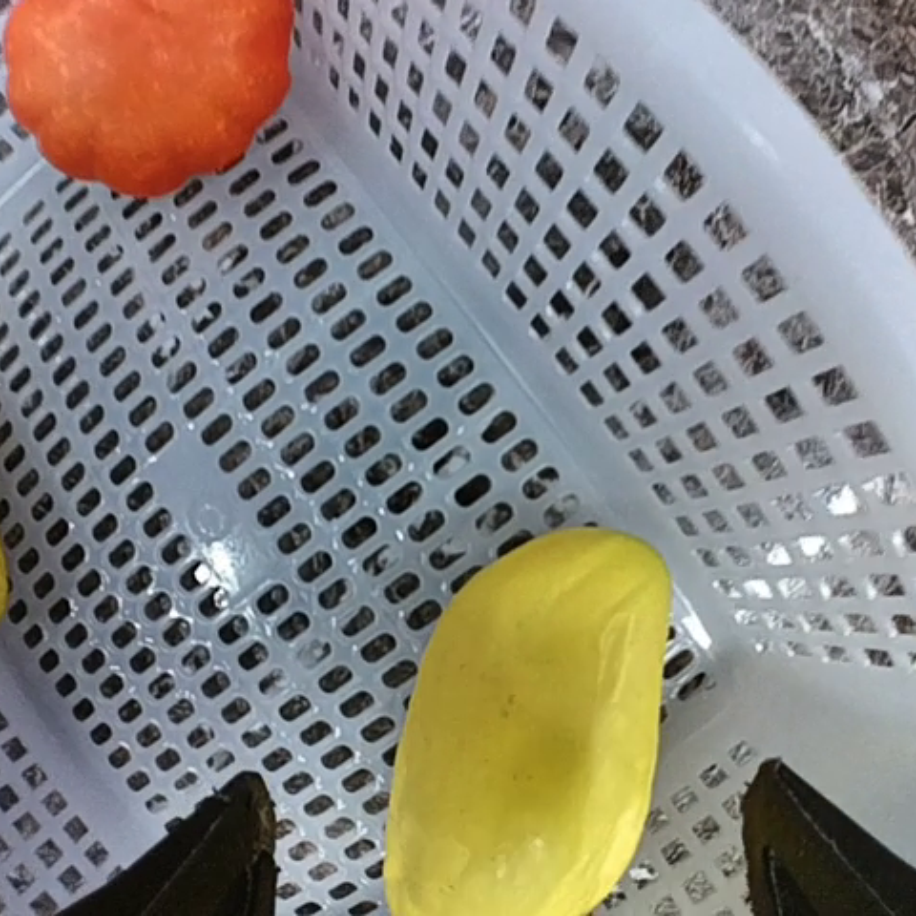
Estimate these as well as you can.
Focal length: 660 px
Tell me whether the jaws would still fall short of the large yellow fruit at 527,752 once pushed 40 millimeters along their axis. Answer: no
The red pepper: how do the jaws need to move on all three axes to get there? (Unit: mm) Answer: left by 84 millimeters, up by 115 millimeters, forward by 79 millimeters
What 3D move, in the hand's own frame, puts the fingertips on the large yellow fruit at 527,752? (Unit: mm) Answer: right by 4 millimeters, down by 20 millimeters, forward by 29 millimeters
